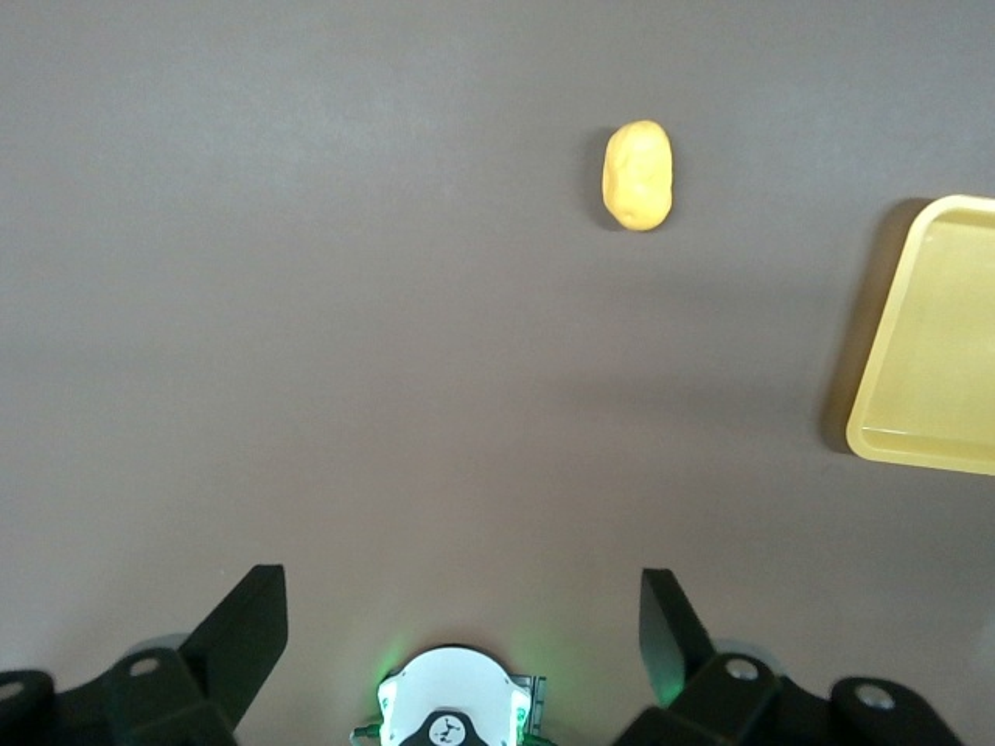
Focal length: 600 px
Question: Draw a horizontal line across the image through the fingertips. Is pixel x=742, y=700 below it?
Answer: yes

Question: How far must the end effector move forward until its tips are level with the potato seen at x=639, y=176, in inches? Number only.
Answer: 14.6

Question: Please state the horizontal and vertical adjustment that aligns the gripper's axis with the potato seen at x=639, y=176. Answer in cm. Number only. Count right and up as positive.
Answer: (+12.7, +20.5)

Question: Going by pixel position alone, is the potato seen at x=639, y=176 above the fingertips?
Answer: yes

